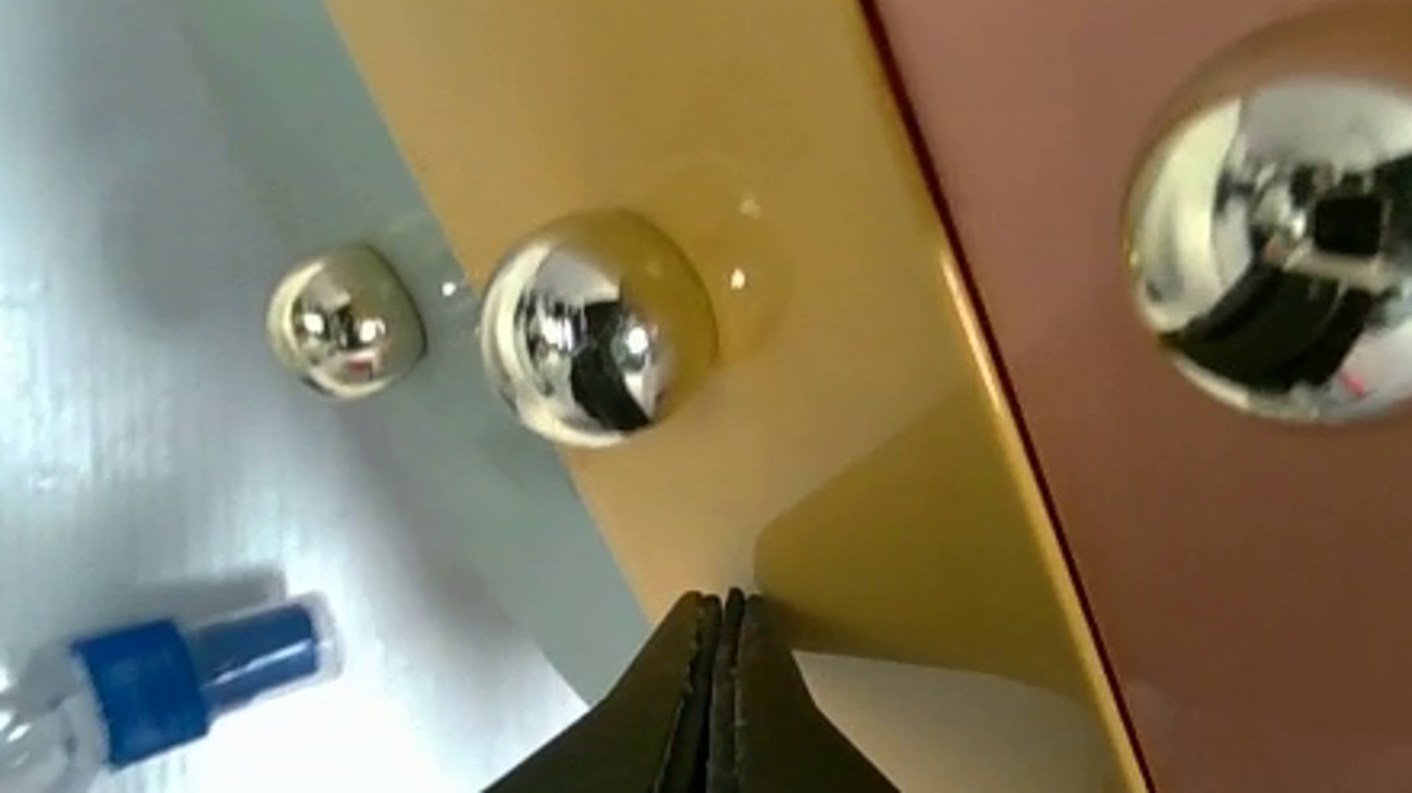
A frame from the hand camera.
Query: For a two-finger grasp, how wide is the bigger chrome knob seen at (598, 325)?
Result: 2.1 centimetres.
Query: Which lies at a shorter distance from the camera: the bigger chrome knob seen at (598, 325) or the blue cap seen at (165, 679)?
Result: The bigger chrome knob.
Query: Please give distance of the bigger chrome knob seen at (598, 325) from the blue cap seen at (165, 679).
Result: 13.5 centimetres.
